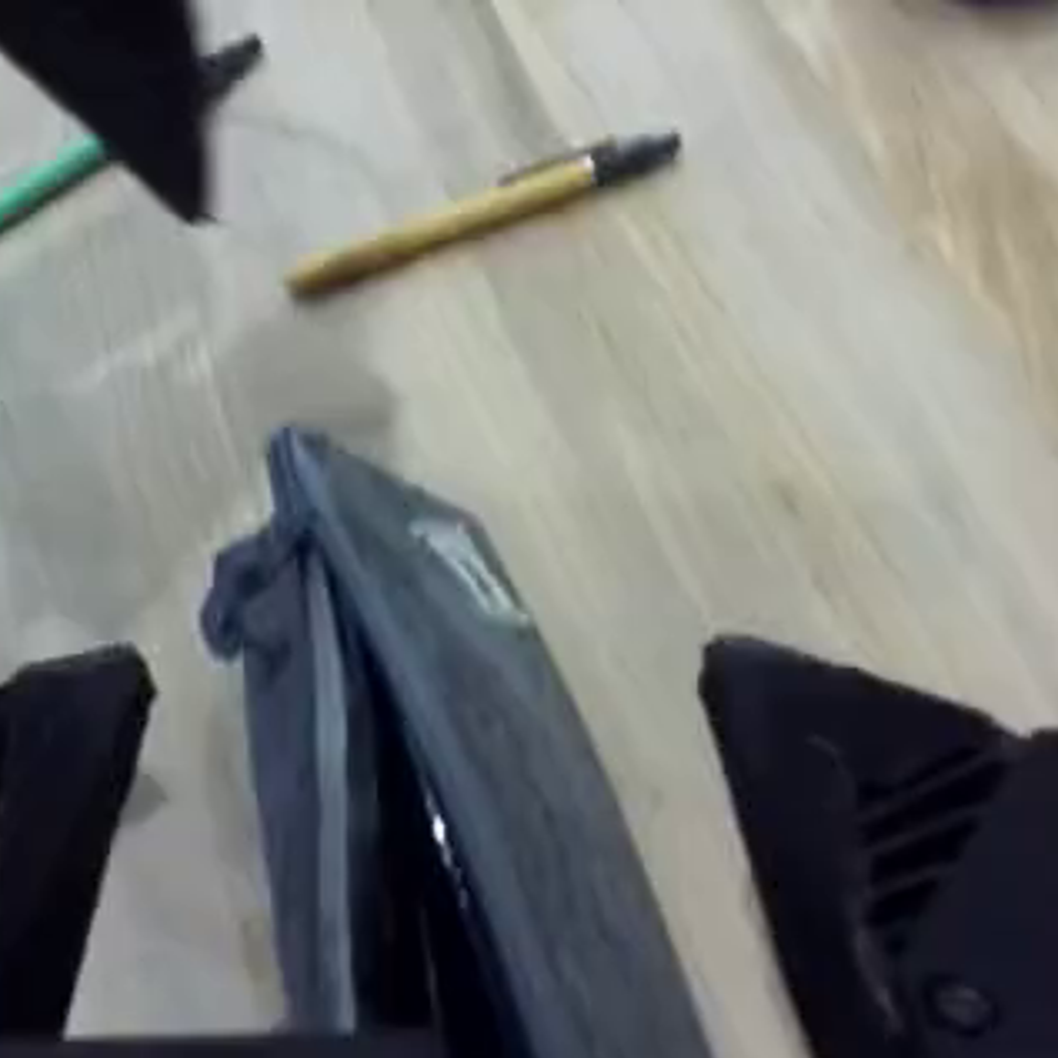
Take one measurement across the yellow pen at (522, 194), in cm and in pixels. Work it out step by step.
Real size ≈ 14.3 cm
Endpoints: (287, 282), (675, 137)
Apparent size = sqrt((675 - 287)^2 + (282 - 137)^2) = 414 px
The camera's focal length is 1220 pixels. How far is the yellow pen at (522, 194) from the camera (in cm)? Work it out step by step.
Depth = focal length * real size / apparent size = 1220 * 14.3 / 414 = 42.1 cm
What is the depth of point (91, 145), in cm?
47.0
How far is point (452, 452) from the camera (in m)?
0.391
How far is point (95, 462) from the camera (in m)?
0.413
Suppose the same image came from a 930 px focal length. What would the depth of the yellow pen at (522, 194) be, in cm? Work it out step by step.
Depth = focal length * real size / apparent size = 930 * 14.3 / 414 = 32.1 cm
